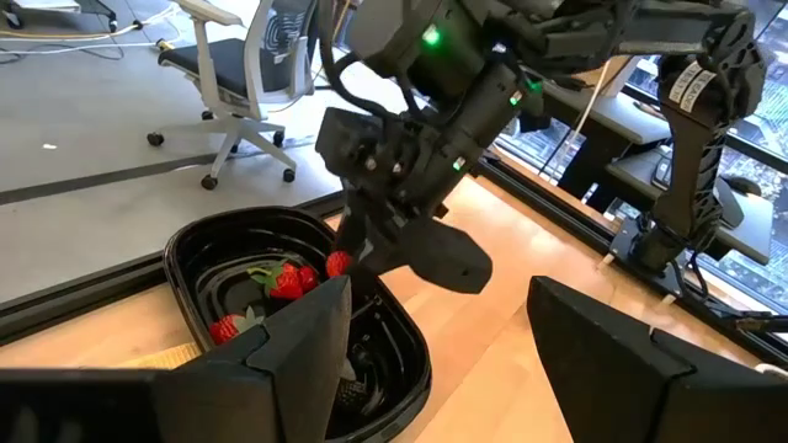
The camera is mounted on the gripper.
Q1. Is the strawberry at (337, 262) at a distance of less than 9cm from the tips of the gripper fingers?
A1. nope

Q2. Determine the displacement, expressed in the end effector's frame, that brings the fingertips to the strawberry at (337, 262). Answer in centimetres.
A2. Shift 6.0cm left, 8.6cm down and 20.4cm forward.

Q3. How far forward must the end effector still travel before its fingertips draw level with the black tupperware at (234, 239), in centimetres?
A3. The black tupperware at (234, 239): 24.3cm.

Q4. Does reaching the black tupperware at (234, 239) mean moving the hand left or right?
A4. Going by the photo, left.

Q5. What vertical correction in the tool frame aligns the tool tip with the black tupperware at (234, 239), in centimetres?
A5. Shift 8.1cm down.

